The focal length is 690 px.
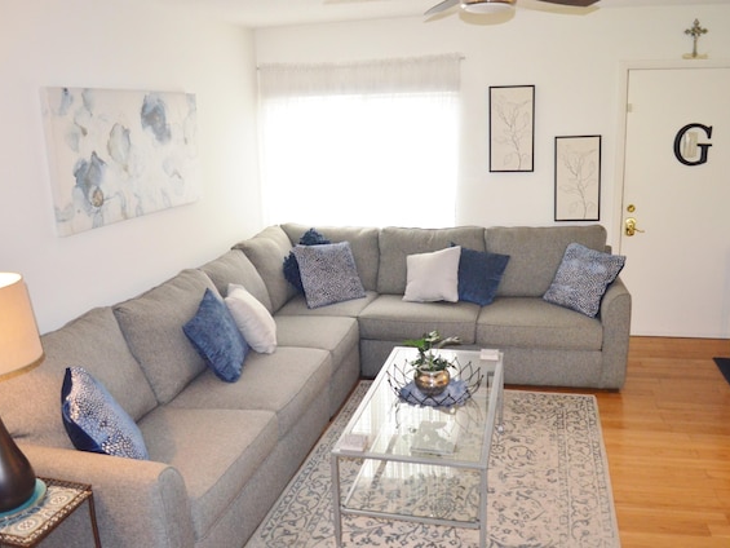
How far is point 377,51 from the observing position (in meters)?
5.32

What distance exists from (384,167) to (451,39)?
109 cm

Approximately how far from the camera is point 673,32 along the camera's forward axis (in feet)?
16.0

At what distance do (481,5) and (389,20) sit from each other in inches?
103

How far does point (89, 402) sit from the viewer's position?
2.49 metres

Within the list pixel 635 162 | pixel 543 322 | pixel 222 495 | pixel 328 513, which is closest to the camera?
pixel 222 495

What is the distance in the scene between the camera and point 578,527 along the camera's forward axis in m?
2.99

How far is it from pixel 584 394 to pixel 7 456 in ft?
10.8

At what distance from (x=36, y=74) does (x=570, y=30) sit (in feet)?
11.9

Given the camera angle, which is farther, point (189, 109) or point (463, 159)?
point (463, 159)

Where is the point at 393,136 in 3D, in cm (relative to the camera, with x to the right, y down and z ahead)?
(22, -108, 539)

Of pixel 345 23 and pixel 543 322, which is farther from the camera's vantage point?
pixel 345 23

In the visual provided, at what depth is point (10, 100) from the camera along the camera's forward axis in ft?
9.82

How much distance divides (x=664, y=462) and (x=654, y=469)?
0.11 metres

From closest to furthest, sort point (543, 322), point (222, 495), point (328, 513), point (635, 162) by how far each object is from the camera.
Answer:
1. point (222, 495)
2. point (328, 513)
3. point (543, 322)
4. point (635, 162)

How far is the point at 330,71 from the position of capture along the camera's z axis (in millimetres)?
5406

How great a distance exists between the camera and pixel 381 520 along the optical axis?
122 inches

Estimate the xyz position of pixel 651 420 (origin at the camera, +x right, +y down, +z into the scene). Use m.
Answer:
(1.67, 0.85, 3.96)

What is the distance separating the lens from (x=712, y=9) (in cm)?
476

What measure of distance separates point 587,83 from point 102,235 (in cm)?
356

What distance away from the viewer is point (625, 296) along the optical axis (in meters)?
4.19

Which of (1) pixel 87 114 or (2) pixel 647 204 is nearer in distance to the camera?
(1) pixel 87 114

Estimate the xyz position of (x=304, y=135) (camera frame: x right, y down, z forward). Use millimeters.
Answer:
(-490, -1122, 5572)
